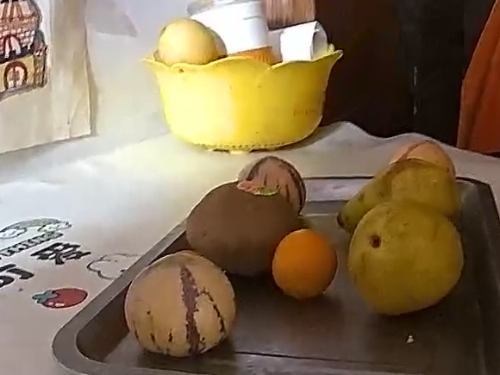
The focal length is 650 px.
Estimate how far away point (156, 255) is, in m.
0.369
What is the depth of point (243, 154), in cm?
64.5
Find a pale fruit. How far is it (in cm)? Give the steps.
Location: (187, 44)
Opposite edges: (156, 42), (222, 40)
Apparent size = √((222 - 156)² + (42 - 40)²) = 66 px
Actual size ≈ 6.3 cm
Distance = focal length × actual size / apparent size = 650 × 6.3 / 66 = 62.0 cm
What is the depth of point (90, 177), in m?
0.595
